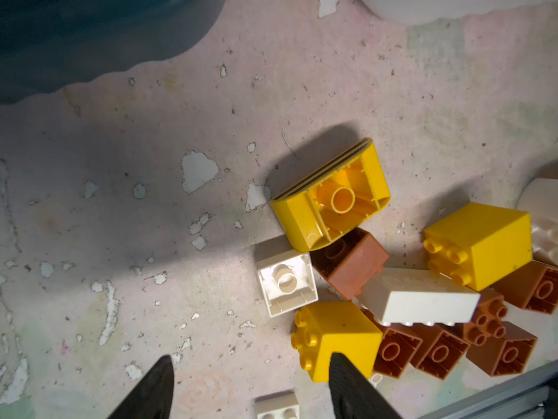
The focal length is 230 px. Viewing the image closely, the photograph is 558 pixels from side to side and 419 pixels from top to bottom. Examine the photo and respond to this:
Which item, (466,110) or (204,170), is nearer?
(204,170)

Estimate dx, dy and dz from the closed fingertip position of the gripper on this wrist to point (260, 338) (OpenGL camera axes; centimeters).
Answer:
(-0.1, -2.6, -6.7)

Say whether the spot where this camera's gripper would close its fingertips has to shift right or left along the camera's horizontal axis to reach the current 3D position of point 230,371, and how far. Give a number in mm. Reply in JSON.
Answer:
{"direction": "left", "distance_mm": 22}

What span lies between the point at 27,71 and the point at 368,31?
0.161 metres

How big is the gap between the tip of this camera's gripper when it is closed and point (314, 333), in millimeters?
60

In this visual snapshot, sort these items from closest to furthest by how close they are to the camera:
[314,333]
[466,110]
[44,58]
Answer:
[44,58]
[314,333]
[466,110]

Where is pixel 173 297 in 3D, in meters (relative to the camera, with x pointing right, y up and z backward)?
(-0.065, -0.050, -0.133)

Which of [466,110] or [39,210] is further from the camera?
[466,110]

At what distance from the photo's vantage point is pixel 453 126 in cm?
16.4

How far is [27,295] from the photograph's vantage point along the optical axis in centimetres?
10.9

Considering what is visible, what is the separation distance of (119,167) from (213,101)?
5.7cm

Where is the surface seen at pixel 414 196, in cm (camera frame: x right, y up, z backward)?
(8.8, 0.7, -16.7)

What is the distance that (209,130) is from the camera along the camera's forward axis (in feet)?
0.398

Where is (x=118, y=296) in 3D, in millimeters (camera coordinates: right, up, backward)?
(-94, -47, -123)

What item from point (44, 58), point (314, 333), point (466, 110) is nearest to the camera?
point (44, 58)

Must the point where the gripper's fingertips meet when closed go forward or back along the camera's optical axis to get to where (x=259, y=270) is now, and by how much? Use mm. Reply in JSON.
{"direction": "forward", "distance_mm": 44}

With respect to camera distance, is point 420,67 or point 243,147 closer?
point 243,147

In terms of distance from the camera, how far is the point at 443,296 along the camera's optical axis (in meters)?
0.149

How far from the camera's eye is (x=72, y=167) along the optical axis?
0.105 meters

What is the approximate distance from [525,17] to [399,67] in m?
0.079

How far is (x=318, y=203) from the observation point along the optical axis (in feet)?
0.446

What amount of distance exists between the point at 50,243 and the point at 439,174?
0.234m

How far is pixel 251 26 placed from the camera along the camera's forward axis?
0.118 metres

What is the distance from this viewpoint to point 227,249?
0.137 metres

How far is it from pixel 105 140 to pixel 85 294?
0.265 feet

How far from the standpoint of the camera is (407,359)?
166mm

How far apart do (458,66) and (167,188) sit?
0.584 ft
